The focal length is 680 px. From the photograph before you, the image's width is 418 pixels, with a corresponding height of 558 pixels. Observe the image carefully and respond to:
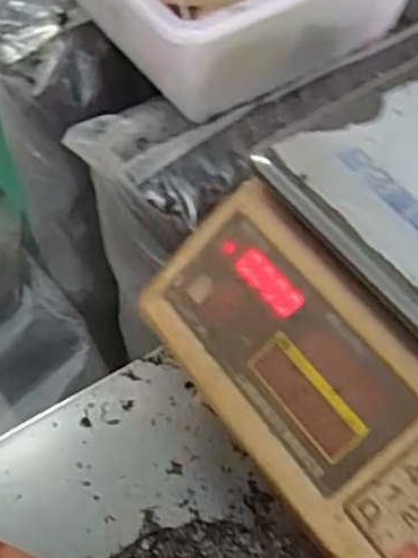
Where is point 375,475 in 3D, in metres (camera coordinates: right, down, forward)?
(0.096, 0.114, 0.383)

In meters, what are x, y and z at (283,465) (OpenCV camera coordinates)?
(0.047, 0.117, 0.414)

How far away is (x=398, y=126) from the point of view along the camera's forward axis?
457mm

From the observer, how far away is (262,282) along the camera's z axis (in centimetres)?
44.8

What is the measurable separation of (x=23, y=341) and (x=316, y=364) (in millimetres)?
569

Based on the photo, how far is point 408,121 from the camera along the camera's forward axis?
1.506ft

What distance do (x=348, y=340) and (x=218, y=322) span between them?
88 millimetres

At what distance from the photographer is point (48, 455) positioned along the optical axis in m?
0.605

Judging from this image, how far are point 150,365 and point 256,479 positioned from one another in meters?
0.154

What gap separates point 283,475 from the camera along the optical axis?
0.413 meters

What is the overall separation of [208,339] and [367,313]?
107 millimetres

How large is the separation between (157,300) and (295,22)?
0.251 m

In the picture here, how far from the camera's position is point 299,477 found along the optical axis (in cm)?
40.7

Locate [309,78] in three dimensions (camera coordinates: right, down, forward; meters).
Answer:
(0.089, -0.174, 0.639)

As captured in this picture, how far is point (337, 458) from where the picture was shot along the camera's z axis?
0.397 m

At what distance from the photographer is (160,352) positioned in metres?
0.674

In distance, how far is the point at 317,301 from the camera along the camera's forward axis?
42.9 centimetres

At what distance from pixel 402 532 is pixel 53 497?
33.2 centimetres
